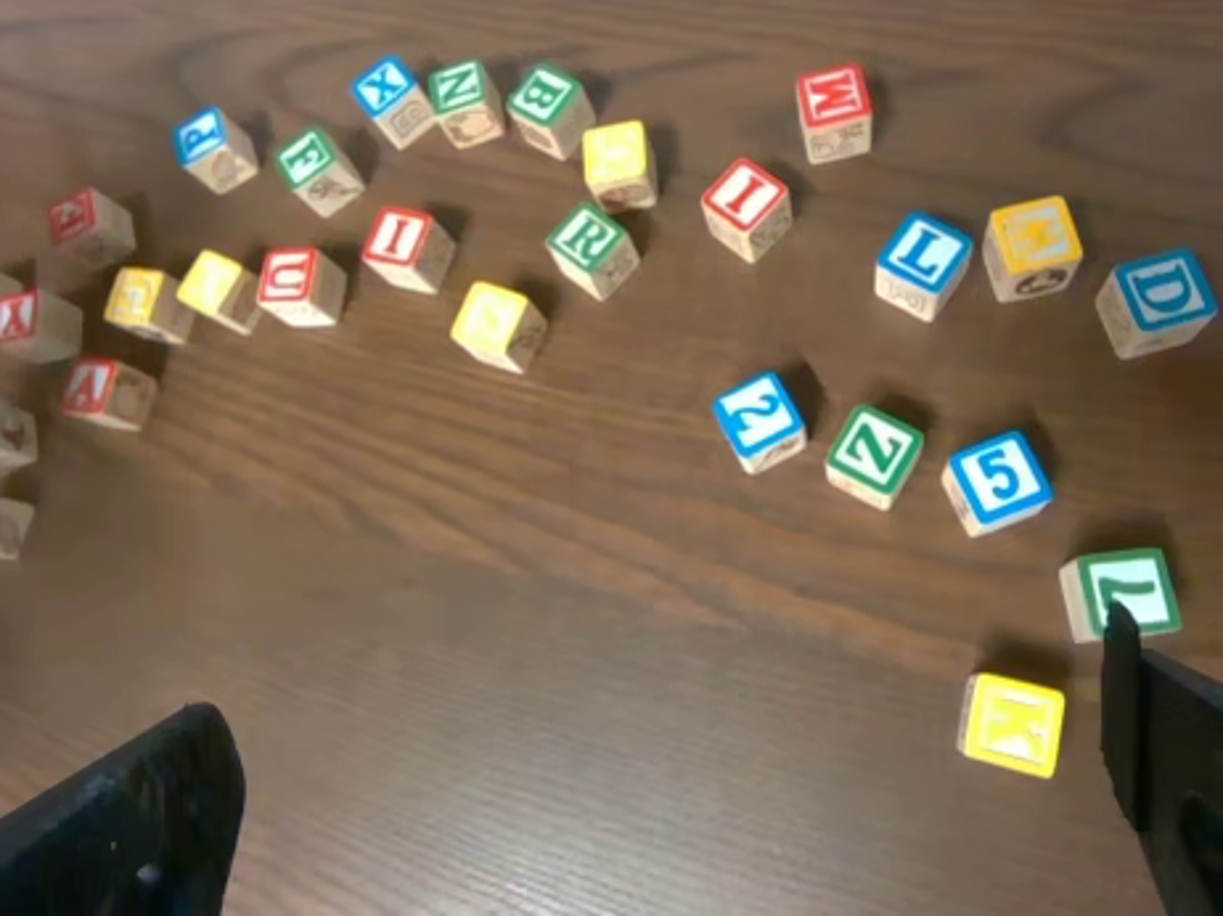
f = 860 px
Q: With pixel rows counted downward from the top edge, which has the smaller row number, the blue-faced cube at (996, 480) or the yellow block at (1012, 713)?
A: The blue-faced cube.
Q: If a grasp were aimed at the exact centre of this view, on which side of the blue-faced cube at (996, 480) would the gripper close, right or left?
A: Left.
